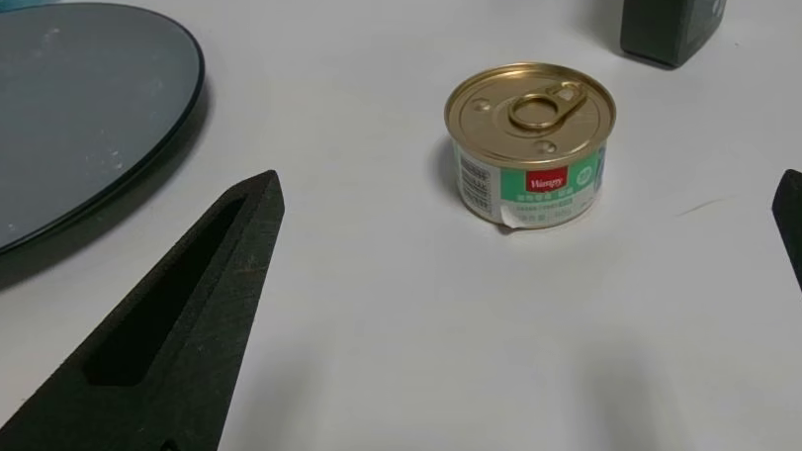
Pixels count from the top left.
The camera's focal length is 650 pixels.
1. Determine whether the can seen at column 530, row 144 is narrower than 0.12 meters.
Yes.
2. please estimate depth for the can seen at column 530, row 144
Answer in meters.
About 0.263 meters.
